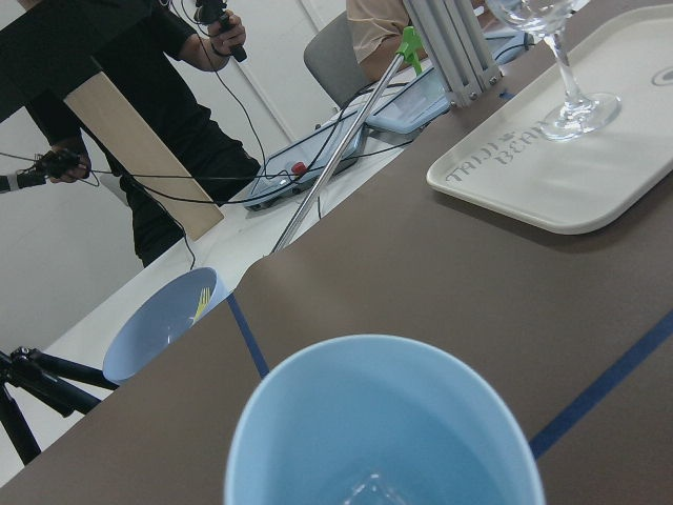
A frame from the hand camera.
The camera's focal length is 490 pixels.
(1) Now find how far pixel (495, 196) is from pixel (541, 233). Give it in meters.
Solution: ~0.074 m
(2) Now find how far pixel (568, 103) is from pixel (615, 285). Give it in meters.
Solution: ~0.217 m
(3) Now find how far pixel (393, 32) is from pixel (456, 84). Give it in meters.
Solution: ~0.709 m
